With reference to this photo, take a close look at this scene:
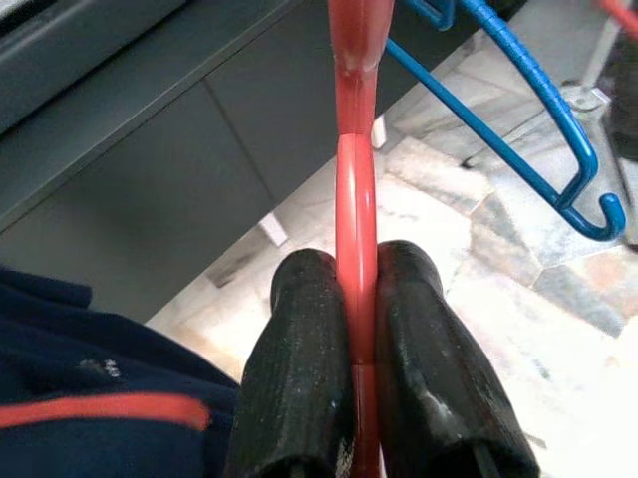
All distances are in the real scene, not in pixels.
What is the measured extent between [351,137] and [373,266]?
33mm

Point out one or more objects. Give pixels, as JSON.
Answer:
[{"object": "red hanger", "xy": [354, 149]}]

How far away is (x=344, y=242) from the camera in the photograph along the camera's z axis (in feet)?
0.291

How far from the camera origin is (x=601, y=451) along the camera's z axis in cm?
72.4

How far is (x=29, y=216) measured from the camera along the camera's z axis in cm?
54.3

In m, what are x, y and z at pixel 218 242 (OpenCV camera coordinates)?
(-0.213, 0.007, 0.824)

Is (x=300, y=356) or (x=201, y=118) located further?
(x=201, y=118)

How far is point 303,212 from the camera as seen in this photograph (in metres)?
1.091

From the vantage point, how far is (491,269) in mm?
920

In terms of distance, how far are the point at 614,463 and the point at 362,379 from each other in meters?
0.884

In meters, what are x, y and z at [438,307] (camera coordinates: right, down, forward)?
(0.019, 0.012, 0.070)

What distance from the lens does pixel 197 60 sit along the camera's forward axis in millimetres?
588

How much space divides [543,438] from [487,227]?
45.3 cm

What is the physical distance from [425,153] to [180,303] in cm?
75.6

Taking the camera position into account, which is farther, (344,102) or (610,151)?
(610,151)

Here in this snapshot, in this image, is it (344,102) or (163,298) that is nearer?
(344,102)

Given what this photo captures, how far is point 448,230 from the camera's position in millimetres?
988

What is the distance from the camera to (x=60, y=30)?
59.9cm
